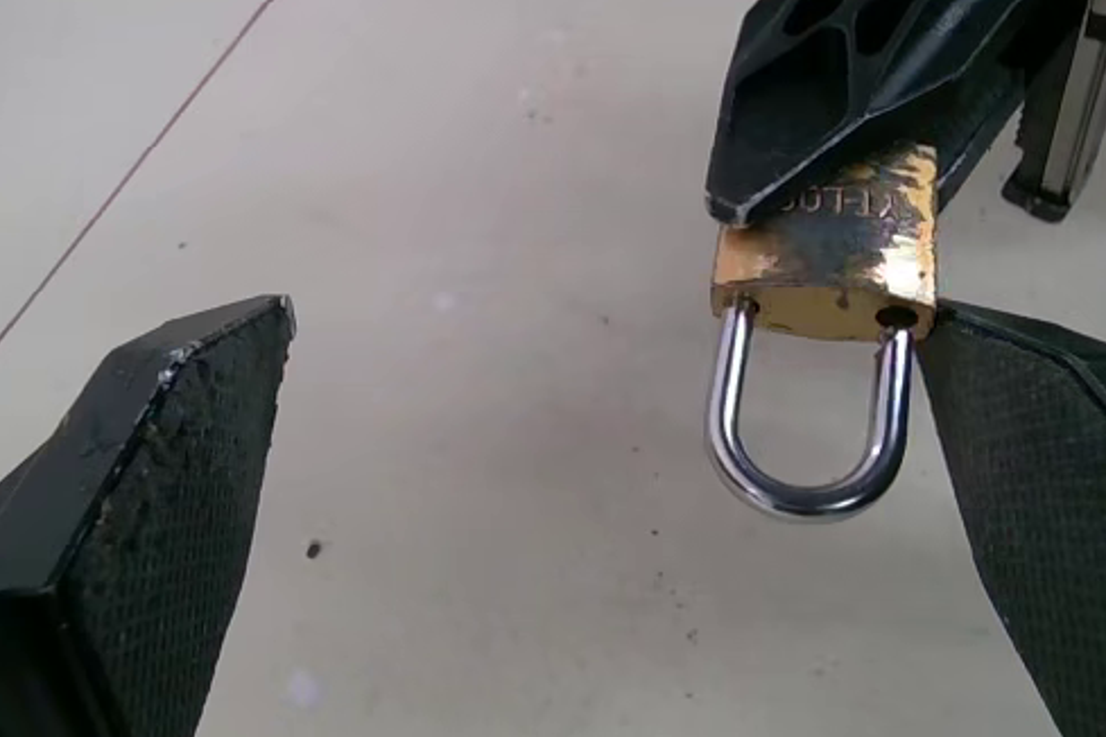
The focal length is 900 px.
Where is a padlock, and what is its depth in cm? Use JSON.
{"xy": [837, 267], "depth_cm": 9.5}
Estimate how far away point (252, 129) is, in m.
0.263
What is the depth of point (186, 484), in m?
0.073
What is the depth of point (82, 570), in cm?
5.9
